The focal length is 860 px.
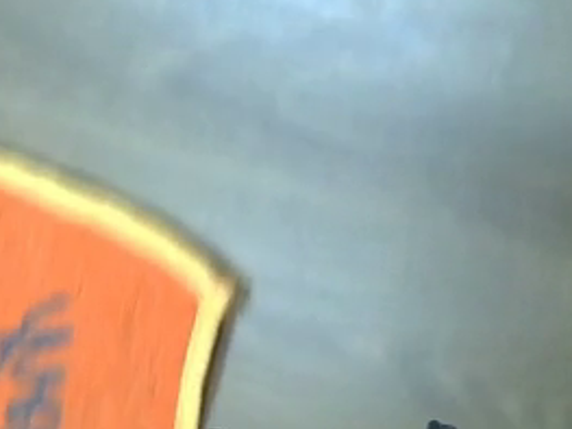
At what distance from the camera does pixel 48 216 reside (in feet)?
0.913

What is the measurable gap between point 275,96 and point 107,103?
55mm

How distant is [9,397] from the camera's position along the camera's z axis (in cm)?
30.3

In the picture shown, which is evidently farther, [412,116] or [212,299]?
[212,299]

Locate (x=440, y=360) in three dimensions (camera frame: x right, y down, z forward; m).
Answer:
(0.041, 0.039, 0.223)

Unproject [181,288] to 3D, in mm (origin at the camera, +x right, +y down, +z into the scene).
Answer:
(-31, 22, 258)

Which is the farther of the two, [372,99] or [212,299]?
[212,299]

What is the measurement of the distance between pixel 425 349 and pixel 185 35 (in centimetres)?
10.7

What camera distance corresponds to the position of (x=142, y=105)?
255 mm

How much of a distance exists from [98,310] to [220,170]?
0.065m

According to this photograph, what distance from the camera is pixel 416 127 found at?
0.712 feet

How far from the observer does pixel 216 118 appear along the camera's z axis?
0.244 meters

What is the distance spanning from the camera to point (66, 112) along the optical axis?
269mm

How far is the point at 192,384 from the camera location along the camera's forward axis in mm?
262

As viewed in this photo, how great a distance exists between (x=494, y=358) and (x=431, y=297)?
2.3 centimetres

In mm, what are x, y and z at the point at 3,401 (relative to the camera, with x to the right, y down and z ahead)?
(-100, 66, 306)

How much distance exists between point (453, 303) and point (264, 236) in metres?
0.057

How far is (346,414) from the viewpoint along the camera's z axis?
24.0 centimetres

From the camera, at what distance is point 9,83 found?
0.911 feet

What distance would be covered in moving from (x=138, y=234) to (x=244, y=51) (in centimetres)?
6.5
